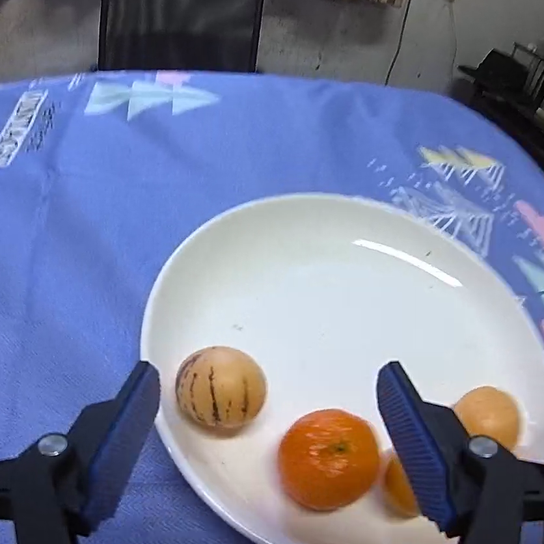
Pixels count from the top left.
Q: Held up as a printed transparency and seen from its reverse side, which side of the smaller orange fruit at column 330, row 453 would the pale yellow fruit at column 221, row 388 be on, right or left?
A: Right
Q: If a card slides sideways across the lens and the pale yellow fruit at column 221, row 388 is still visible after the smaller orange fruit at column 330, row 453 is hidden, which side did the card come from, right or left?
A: Right
